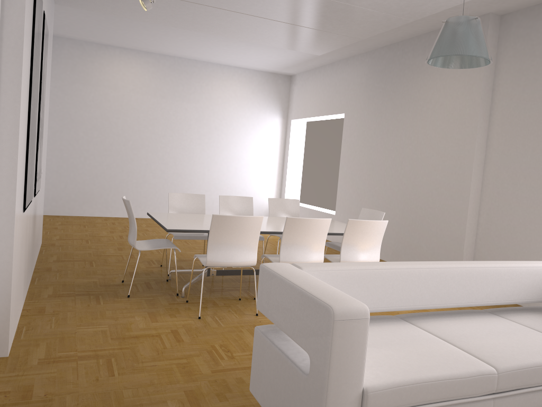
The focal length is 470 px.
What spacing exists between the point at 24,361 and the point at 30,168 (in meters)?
1.55

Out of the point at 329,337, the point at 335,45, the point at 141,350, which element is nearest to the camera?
the point at 329,337

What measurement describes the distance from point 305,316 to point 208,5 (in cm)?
496

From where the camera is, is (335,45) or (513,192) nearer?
(513,192)

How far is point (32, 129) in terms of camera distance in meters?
3.70

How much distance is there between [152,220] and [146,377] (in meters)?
7.19

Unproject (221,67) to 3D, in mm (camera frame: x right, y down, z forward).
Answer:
(-1104, -2808, 10465)

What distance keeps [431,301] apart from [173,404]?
1.63 meters

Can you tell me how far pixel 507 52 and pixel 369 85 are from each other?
267cm

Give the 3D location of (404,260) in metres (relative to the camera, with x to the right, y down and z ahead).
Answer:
(2.02, 1.01, 7.09)

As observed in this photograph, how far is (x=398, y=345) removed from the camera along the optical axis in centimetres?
240

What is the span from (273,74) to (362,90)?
3.17m

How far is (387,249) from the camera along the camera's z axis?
7.48 meters

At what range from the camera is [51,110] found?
9.21 meters

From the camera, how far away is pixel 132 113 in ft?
32.2

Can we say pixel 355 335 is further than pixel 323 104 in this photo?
No

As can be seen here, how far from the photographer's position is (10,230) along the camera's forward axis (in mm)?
3004

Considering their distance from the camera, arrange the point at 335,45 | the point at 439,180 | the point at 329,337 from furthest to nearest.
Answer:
the point at 335,45, the point at 439,180, the point at 329,337

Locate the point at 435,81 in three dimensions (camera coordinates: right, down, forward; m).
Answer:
(2.35, -1.59, 6.68)

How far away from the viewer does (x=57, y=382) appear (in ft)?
9.15

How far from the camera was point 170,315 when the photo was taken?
4.11m

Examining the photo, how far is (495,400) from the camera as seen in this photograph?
2.25 metres

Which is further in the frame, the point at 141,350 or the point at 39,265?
the point at 39,265
